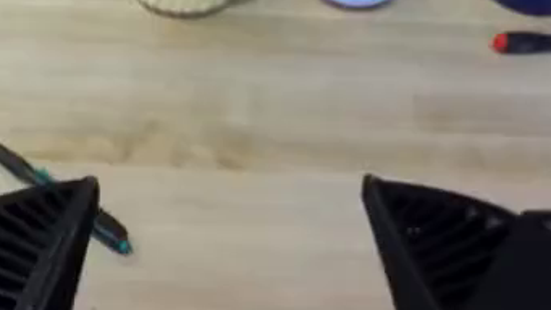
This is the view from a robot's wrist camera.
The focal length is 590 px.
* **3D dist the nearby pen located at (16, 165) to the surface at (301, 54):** 0.246 m
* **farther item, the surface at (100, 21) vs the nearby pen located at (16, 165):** The surface at (100, 21)
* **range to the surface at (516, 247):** 0.138 m
